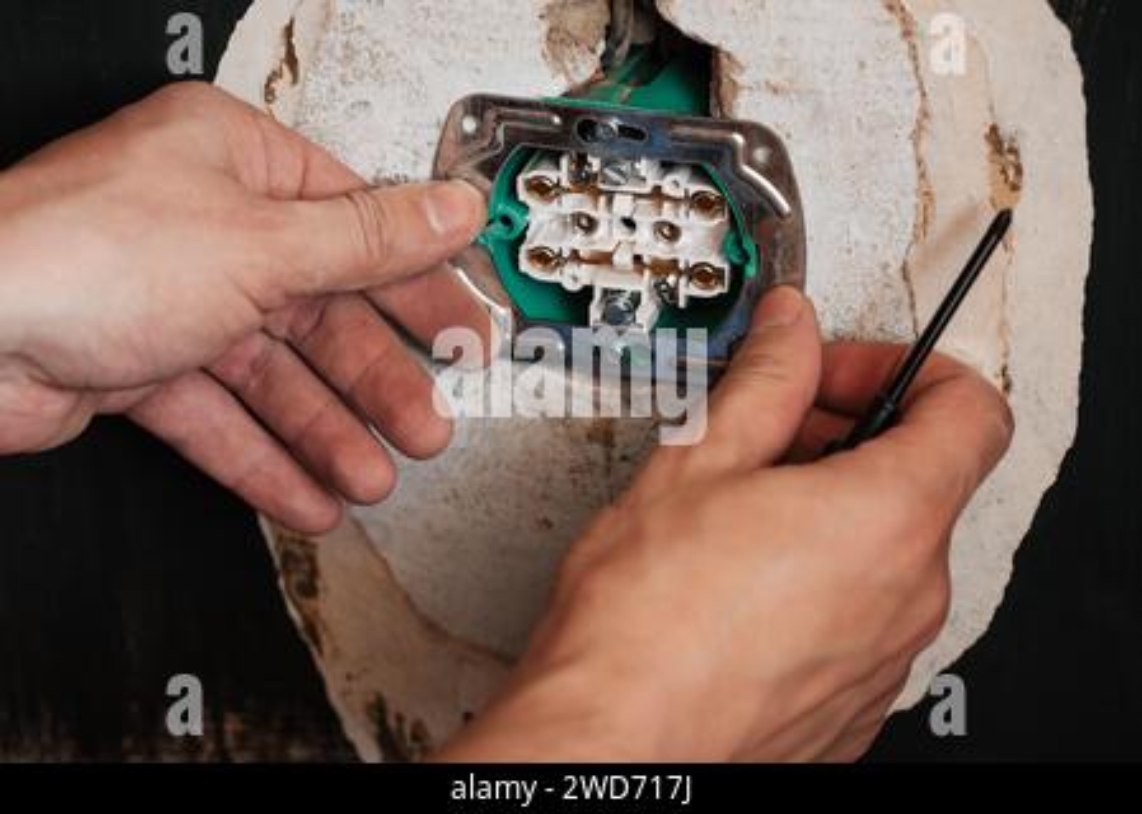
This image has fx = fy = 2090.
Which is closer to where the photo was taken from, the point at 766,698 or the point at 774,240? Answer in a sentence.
Between the point at 774,240 and the point at 766,698, the nearer to the camera turns out to be the point at 766,698.
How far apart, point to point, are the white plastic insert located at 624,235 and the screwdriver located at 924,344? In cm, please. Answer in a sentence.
In the real scene, the white plastic insert located at 624,235 and the screwdriver located at 924,344 are separated by 6.8 cm, point to point.
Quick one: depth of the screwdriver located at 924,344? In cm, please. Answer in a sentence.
The screwdriver located at 924,344 appears at a camera distance of 38.4 cm.
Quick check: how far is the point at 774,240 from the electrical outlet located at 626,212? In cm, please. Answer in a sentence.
Taking depth into account, the point at 774,240 and the electrical outlet located at 626,212 are 3.0 cm apart.
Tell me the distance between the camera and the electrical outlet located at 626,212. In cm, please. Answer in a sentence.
In this image, the depth of the electrical outlet located at 626,212 is roughly 41.5 cm.
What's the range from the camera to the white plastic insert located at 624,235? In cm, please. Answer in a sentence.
The distance from the camera to the white plastic insert located at 624,235 is 41.7 cm.
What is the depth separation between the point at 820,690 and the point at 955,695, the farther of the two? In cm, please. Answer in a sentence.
The depth of the point at 955,695 exceeds that of the point at 820,690 by 8.6 cm.
